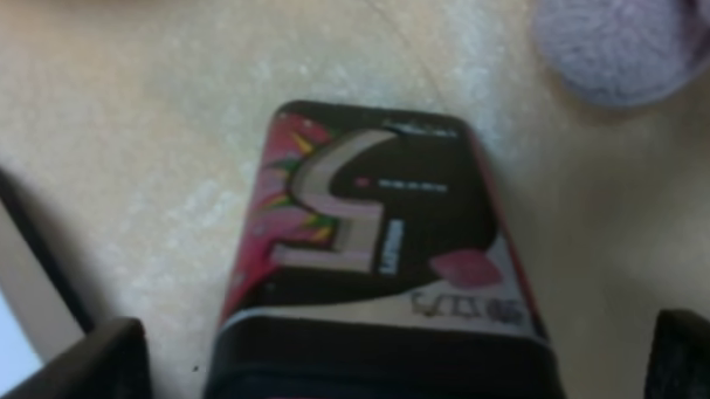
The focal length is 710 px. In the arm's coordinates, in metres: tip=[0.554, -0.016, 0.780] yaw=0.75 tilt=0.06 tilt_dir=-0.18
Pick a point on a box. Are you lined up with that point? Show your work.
Box: at (381, 290)
Where the gripper would land: (375, 236)
Gap right in the image ≈ -0.004 m
Gap up in the image ≈ 0.028 m (measured in the arm's xy plane; from this camera angle, the point appears below the landing spot)
Image right, in the arm's axes = (cos(yaw), sin(yaw)) = (cos(0.75), sin(0.75)) = (0.732, 0.682)
Image up, in the arm's axes = (-sin(yaw), cos(yaw)) = (-0.682, 0.732)
Move = gap right · image right + gap up · image up = -0.004 · (0.732, 0.682) + 0.028 · (-0.682, 0.732) = (-0.022, 0.018) m
Goal = tip + move = (0.554, -0.016) + (-0.022, 0.018) = (0.532, 0.002) m
Length of the move = √((-0.022)² + 0.018²) = 0.028 m
Lined up (within 0.02 m)? 0.028 ≥ 0.02, so no
